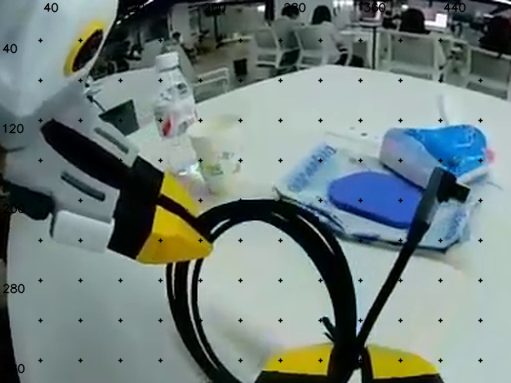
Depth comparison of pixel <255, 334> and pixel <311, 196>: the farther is pixel <311, 196>.
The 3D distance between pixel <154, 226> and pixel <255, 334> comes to 11.4 centimetres.
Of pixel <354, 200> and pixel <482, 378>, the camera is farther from pixel <354, 200>.
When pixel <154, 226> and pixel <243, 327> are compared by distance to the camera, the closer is pixel <154, 226>.
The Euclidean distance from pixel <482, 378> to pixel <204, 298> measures 23.1 centimetres.
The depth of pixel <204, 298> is 24.3 centimetres.
